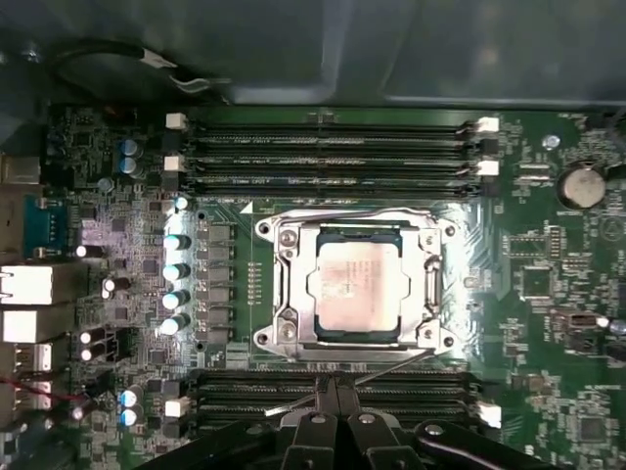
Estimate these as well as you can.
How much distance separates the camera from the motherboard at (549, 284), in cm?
About 19.9 centimeters

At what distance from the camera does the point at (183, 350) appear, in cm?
About 19.9 centimeters

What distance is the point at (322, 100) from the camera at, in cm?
About 19.7 centimeters

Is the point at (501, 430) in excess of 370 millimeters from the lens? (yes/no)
No

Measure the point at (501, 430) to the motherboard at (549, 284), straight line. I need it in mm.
About 79 millimeters

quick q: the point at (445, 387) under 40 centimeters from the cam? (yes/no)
Yes

